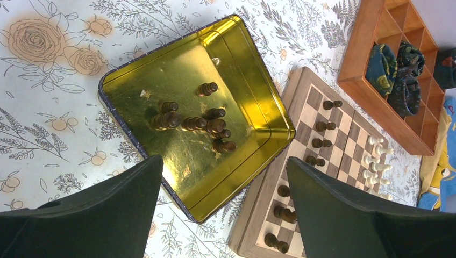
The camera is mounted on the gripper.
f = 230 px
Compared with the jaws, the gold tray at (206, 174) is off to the left.
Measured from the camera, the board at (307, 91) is 35.6 cm away.
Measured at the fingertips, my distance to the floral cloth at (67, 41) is 19.8 cm.
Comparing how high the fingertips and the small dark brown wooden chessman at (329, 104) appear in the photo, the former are lower.
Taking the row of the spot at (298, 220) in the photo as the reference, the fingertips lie above it.
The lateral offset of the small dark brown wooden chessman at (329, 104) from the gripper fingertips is 16.2 cm right.
